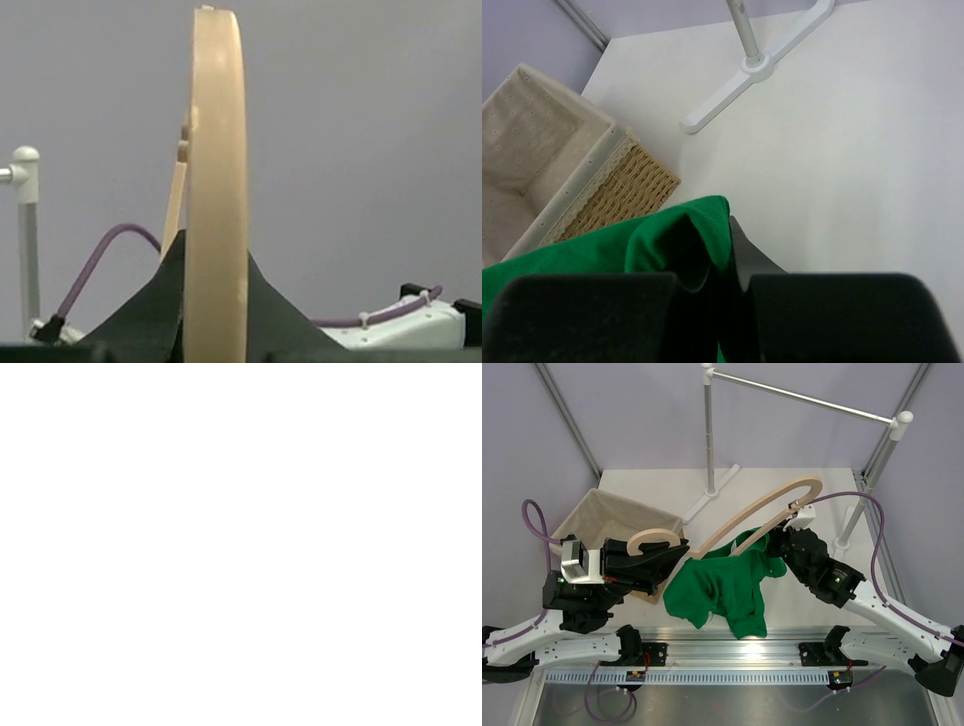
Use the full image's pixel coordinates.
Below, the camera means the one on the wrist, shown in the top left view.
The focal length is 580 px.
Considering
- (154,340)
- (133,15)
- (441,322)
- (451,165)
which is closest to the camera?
(154,340)

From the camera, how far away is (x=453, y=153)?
79.9cm

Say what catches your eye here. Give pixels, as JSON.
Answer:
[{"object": "wooden hanger", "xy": [216, 155]}]

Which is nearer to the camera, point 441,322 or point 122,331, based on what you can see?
point 122,331

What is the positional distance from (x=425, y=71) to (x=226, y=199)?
77.7cm

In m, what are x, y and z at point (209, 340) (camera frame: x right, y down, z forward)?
(-0.004, 0.020, 0.075)

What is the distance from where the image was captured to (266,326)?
0.087 metres

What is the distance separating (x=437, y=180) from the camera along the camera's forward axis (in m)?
0.805

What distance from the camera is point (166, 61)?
85.6 centimetres

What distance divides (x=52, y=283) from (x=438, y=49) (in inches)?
26.77

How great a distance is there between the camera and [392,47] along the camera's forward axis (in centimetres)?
80.3

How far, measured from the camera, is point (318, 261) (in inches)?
33.16

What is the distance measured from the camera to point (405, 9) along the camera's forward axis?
79.6cm

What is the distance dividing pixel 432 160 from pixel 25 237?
540 millimetres

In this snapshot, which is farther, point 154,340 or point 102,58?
point 102,58

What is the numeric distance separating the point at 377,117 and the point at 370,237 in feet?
0.557

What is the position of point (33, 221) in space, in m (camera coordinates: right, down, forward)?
(-0.236, 0.045, 0.646)

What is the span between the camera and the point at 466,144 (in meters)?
0.796
